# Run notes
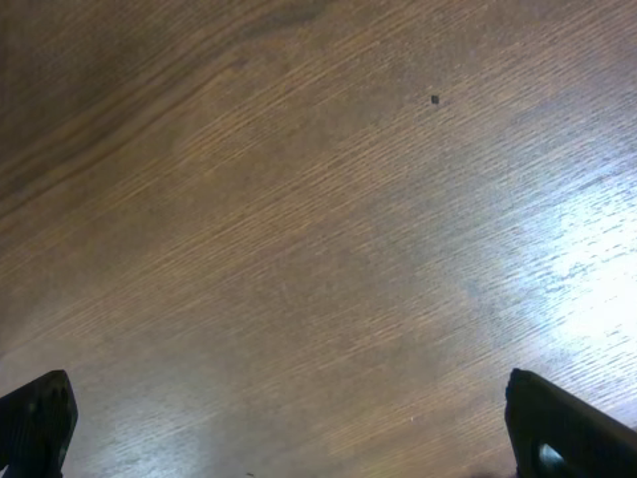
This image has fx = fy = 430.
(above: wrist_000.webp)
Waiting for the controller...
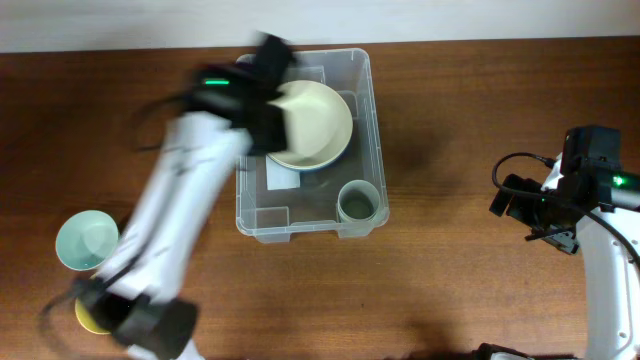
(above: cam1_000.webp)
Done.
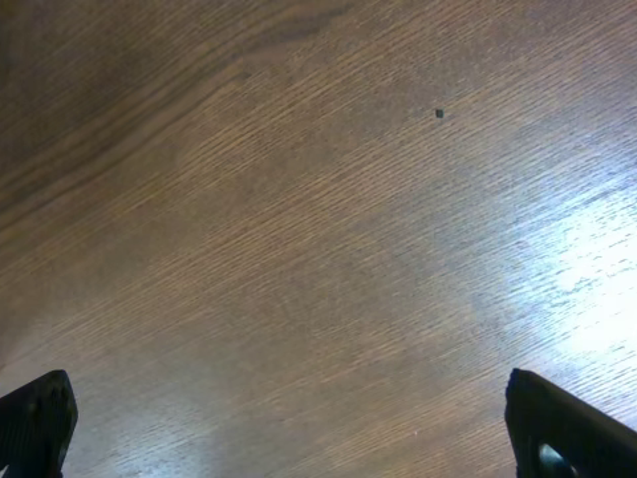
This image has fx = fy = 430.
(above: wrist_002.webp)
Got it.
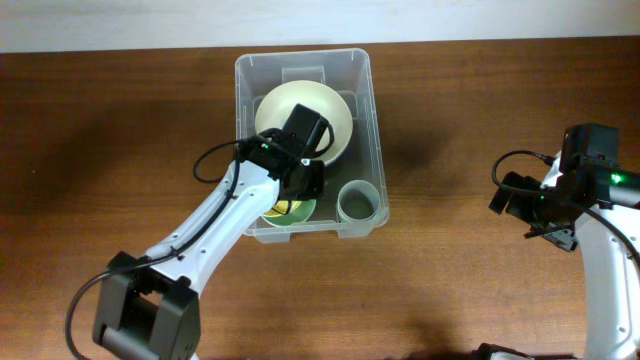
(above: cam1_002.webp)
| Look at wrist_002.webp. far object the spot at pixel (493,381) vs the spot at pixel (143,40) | the spot at pixel (493,381) |
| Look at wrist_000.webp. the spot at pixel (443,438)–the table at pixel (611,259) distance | 15 cm |
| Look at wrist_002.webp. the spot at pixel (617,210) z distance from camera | 25 cm |
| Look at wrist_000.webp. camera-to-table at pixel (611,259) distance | 26 cm |
